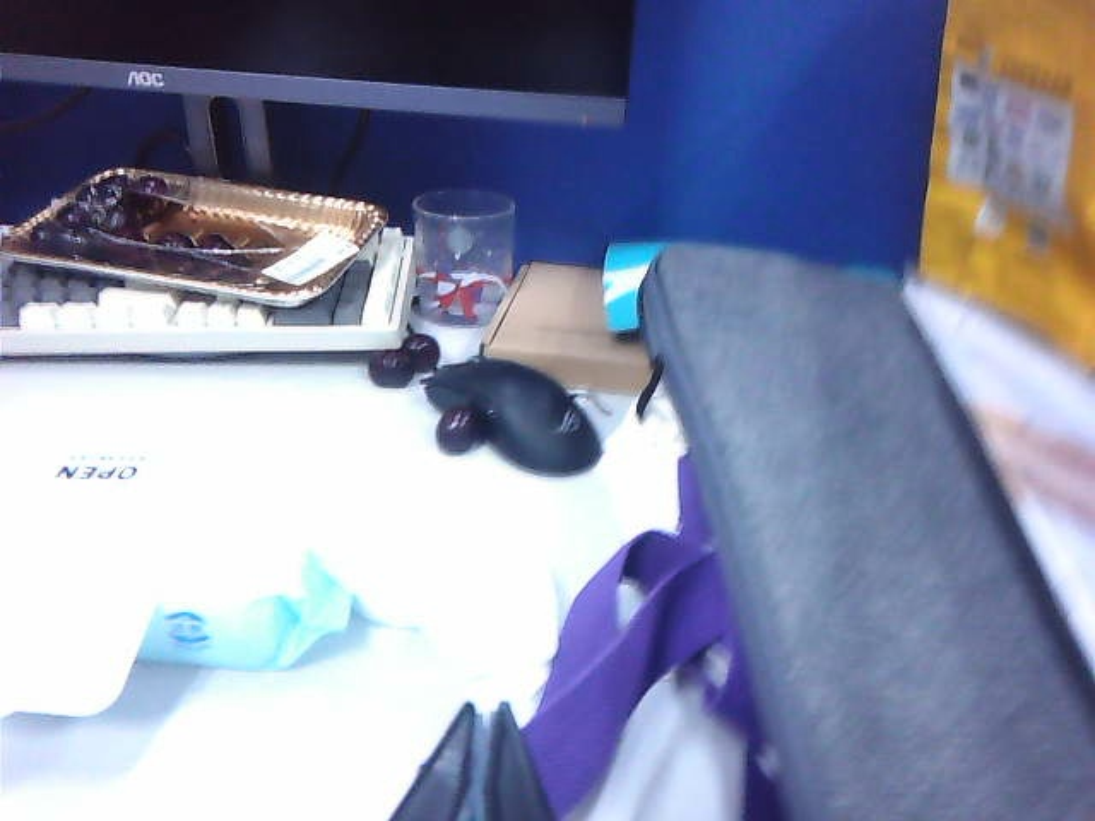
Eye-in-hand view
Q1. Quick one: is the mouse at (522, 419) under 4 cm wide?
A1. no

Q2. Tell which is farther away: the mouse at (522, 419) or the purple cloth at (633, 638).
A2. the mouse

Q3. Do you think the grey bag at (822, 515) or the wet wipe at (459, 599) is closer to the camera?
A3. the grey bag

